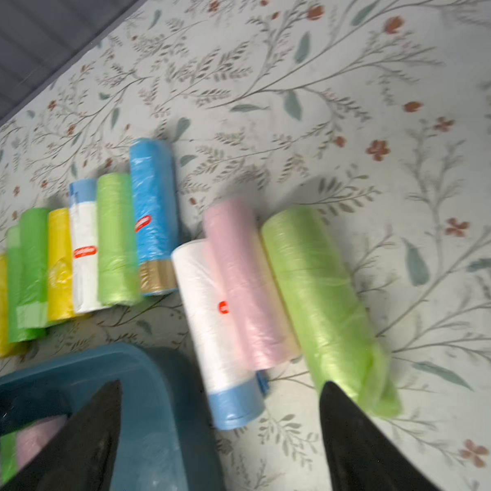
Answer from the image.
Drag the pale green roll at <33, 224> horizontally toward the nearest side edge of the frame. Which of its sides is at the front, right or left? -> left
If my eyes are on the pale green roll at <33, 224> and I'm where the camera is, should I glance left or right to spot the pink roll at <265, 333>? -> right
